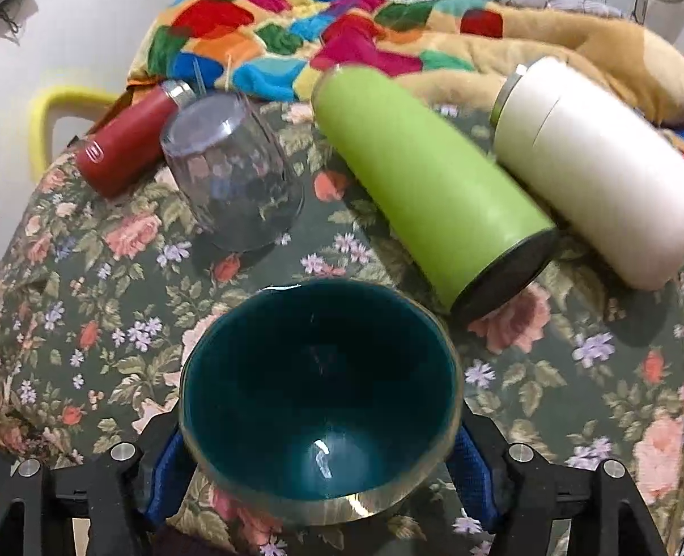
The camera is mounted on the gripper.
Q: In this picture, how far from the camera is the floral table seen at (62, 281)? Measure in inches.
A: About 9.6 in.
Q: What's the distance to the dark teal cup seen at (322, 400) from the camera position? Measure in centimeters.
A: About 12.8 cm.
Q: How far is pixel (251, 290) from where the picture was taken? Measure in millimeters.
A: About 205 mm.
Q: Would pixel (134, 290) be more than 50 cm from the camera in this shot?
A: No.
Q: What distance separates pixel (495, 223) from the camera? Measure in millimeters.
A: About 131 mm.
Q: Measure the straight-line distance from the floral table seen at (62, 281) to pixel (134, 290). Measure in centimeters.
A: About 10.5 cm.
